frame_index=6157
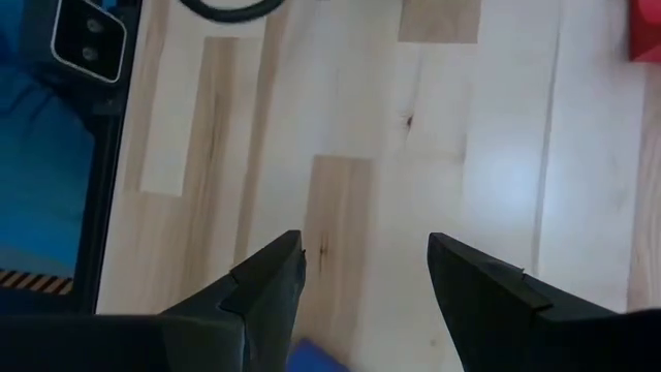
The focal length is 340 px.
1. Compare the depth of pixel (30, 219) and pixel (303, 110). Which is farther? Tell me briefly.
That's pixel (30, 219).
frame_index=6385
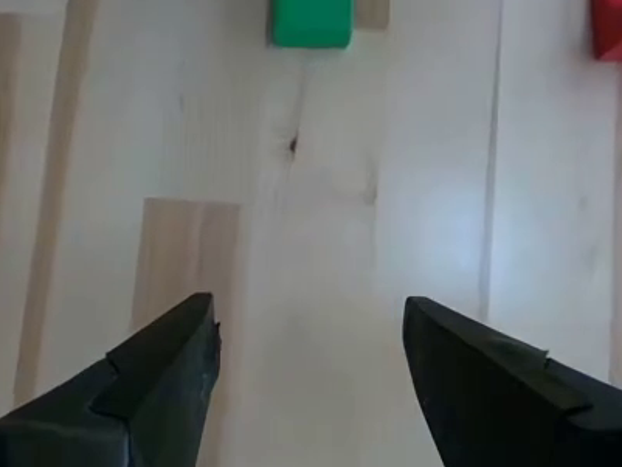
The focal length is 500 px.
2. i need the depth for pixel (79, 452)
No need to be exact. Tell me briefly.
Around 50 mm.
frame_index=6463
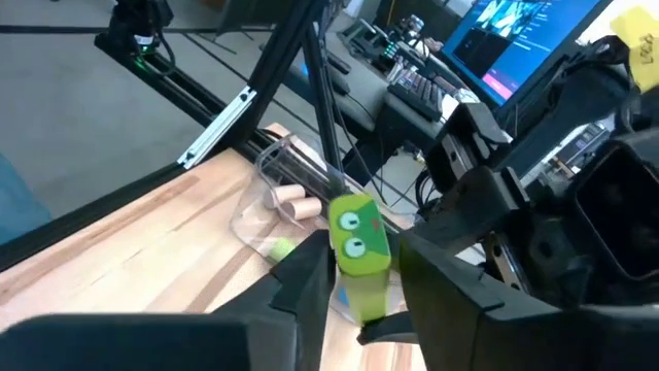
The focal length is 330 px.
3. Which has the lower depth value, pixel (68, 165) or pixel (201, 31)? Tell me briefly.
Pixel (68, 165) is closer to the camera.
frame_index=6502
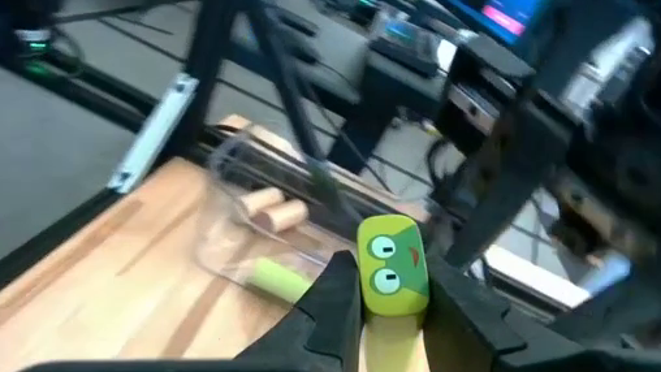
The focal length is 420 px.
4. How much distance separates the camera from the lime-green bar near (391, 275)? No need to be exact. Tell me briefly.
I'd estimate 94 mm.
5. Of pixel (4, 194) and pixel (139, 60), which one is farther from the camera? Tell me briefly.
Pixel (139, 60) lies farther out.
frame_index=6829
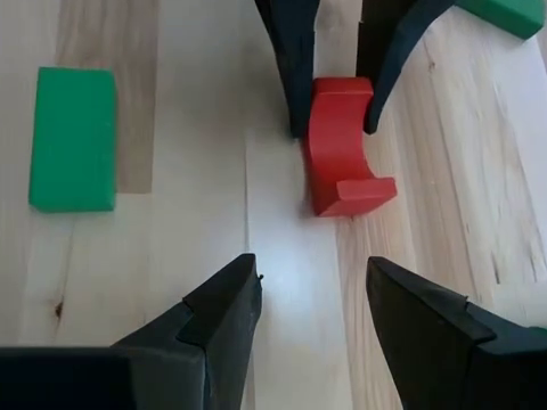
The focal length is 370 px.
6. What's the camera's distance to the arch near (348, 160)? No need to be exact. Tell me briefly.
Depth: 183 mm.
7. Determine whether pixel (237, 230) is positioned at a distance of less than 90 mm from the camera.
no
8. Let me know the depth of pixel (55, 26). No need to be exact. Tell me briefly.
Pixel (55, 26) sits about 178 mm away.
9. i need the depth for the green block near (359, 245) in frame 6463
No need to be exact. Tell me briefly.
Somewhere near 92 mm.
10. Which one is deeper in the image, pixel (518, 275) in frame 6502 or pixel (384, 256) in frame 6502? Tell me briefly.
That would be pixel (518, 275) in frame 6502.
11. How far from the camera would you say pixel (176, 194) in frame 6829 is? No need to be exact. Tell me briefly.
Its depth is about 169 mm.
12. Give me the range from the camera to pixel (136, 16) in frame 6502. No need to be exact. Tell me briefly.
2903 mm, roughly.
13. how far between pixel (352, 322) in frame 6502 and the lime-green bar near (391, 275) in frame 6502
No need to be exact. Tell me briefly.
Roughly 20 mm in a straight line.
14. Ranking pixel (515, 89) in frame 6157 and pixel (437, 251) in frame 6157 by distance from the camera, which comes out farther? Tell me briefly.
The farther one is pixel (515, 89) in frame 6157.
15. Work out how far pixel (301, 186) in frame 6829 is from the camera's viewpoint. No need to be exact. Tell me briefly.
Maybe 186 mm.
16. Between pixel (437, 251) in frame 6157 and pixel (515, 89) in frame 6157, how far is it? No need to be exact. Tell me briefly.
The distance is about 137 mm.
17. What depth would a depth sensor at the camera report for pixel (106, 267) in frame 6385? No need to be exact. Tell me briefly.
Depth: 190 mm.
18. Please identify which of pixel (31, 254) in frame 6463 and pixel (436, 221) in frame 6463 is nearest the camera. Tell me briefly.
Pixel (436, 221) in frame 6463 is nearer the lens.
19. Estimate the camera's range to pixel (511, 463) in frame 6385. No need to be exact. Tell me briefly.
The camera is 71 mm from pixel (511, 463) in frame 6385.
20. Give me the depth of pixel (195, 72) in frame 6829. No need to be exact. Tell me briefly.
190 mm from the camera.
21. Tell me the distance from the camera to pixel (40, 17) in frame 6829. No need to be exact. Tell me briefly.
178 mm, roughly.
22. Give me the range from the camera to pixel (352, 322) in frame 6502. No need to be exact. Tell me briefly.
Approximately 77 mm.
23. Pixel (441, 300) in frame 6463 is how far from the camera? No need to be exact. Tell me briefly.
Maybe 75 mm.
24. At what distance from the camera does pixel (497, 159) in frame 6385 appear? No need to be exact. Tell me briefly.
196 mm from the camera.
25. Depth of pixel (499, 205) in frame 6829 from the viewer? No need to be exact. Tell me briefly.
That's 213 mm.
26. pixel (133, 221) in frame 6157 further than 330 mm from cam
no
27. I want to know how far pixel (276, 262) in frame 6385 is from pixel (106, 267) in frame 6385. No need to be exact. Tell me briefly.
approx 67 mm
